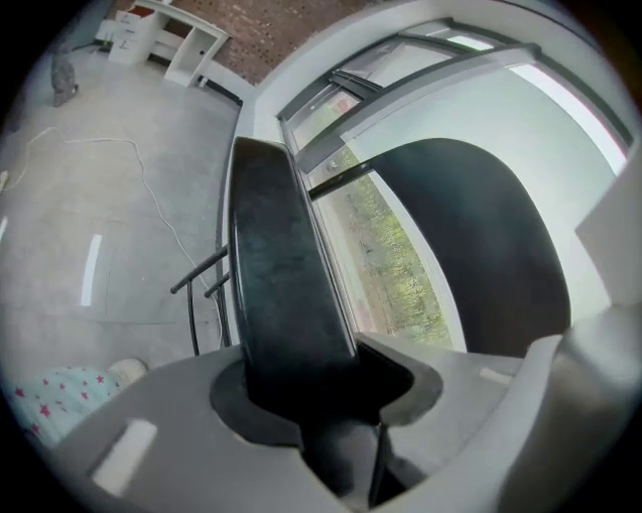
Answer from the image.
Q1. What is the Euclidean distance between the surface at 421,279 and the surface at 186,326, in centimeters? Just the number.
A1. 85.3

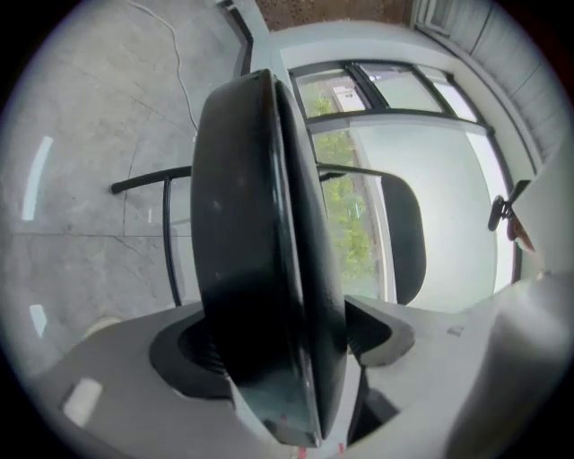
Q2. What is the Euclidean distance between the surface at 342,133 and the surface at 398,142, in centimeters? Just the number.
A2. 41.1

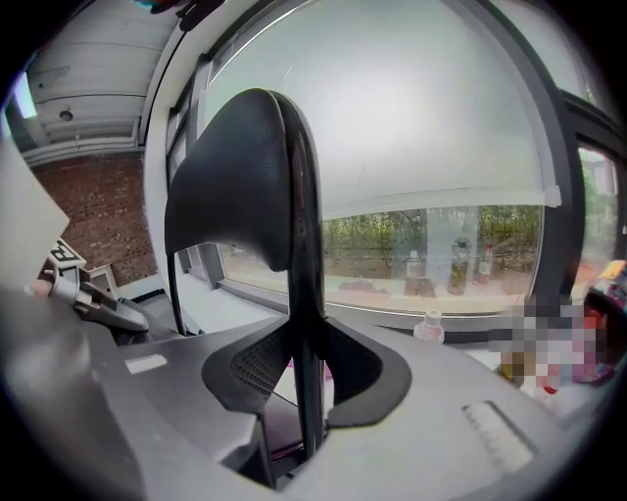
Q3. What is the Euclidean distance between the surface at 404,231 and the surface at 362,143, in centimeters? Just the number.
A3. 28.1

